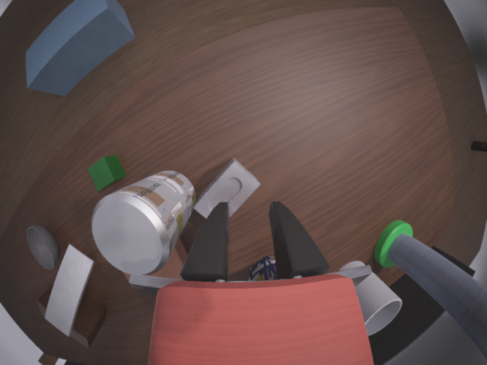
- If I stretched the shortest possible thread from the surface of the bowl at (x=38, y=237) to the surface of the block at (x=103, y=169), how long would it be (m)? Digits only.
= 0.172
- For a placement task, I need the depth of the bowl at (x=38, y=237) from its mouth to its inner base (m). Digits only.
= 0.032
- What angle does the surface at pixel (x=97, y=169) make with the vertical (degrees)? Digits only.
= 90
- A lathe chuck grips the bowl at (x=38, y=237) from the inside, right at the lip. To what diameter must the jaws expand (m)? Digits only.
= 0.081
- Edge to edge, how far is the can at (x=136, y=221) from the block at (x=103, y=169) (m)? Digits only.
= 0.034
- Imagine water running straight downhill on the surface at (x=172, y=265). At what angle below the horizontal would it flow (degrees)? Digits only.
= 0
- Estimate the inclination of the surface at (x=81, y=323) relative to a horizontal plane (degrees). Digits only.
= 90
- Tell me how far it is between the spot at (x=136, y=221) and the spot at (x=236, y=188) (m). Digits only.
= 0.102
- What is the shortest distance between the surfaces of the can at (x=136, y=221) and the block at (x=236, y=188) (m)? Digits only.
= 0.005
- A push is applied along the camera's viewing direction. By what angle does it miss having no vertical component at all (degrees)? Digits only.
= 78
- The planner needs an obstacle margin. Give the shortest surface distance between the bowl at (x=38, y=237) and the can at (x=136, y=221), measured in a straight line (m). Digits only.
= 0.216
